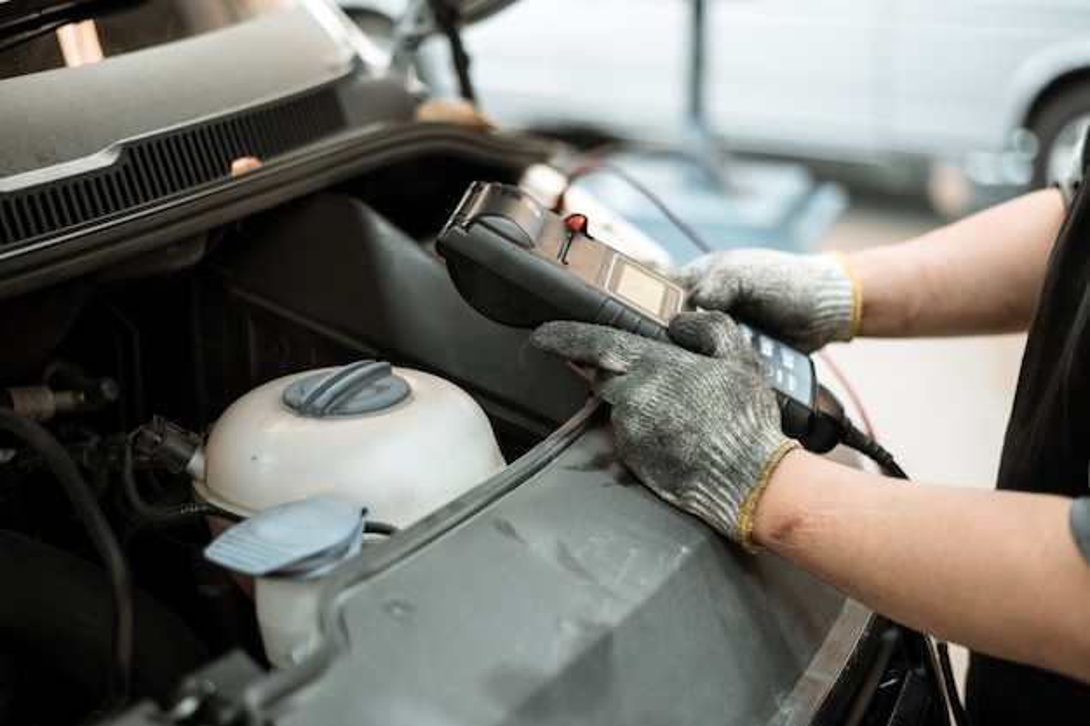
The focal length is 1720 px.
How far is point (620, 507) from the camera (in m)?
0.907
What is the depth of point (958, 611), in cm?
85.9
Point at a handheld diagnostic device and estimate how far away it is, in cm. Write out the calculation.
Pixel: (589, 286)
Edge pixels: (450, 220), (833, 443)
Apparent size = sqrt((833 - 450)^2 + (443 - 220)^2) = 443 px
Physical size ≈ 25.3 cm
Distance from the camera = focal length * physical size / apparent size = 1720 * 25.3 / 443 = 98.2 cm
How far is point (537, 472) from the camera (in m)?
0.910
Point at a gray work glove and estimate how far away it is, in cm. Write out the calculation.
Pixel: (686, 413)
Edge pixels: (582, 322), (763, 490)
Apparent size = sqrt((763 - 582)^2 + (490 - 322)^2) = 247 px
Physical size ≈ 13.4 cm
Distance from the camera = focal length * physical size / apparent size = 1720 * 13.4 / 247 = 93.3 cm
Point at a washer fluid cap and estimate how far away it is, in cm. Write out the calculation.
Pixel: (291, 538)
Edge pixels: (208, 557), (363, 524)
Apparent size = sqrt((363 - 208)^2 + (557 - 524)^2) = 158 px
Physical size ≈ 7.5 cm
Distance from the camera = focal length * physical size / apparent size = 1720 * 7.5 / 158 = 81.6 cm
